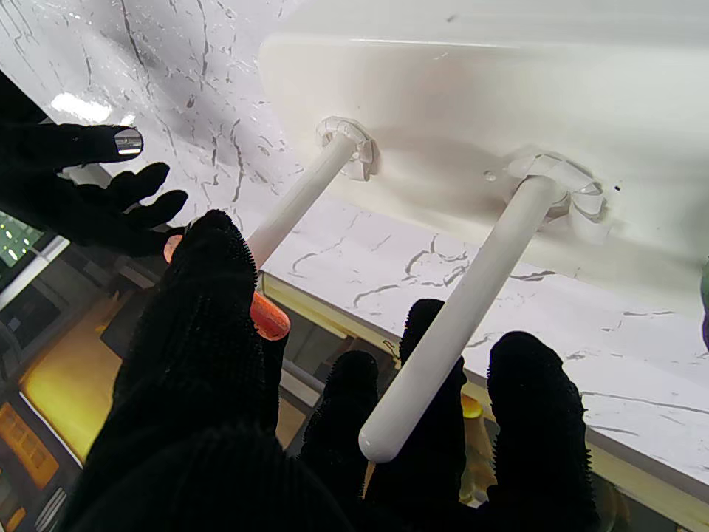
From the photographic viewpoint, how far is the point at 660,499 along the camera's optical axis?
494 millimetres

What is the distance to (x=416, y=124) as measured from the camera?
12.9 cm

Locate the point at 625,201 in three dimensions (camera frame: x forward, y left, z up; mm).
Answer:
(110, -69, 16)

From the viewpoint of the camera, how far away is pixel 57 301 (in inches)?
40.75

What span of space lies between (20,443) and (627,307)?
44.80 inches

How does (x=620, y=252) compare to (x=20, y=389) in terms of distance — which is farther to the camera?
(x=20, y=389)

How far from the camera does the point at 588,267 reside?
0.450 feet

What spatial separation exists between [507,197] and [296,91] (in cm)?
8.3

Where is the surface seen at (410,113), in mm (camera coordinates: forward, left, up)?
(127, -17, 46)

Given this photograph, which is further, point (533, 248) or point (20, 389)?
point (20, 389)

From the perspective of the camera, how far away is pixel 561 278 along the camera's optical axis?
0.210 m

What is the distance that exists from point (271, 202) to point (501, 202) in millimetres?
255

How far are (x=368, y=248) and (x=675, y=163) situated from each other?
0.755ft

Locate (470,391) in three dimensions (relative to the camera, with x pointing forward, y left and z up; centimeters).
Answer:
(61.2, -17.1, -18.7)

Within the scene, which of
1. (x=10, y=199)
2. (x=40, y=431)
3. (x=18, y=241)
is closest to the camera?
(x=10, y=199)

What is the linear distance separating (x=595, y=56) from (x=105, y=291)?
1163 mm

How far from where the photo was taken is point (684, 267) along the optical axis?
11.6 centimetres

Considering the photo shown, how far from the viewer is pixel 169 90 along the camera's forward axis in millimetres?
295

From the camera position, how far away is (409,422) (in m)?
0.096

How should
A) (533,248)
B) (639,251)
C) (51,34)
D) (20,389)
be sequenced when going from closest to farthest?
(639,251)
(533,248)
(51,34)
(20,389)

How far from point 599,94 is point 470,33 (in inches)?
1.32

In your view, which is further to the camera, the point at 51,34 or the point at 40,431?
the point at 40,431

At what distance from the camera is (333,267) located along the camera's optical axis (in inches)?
15.76
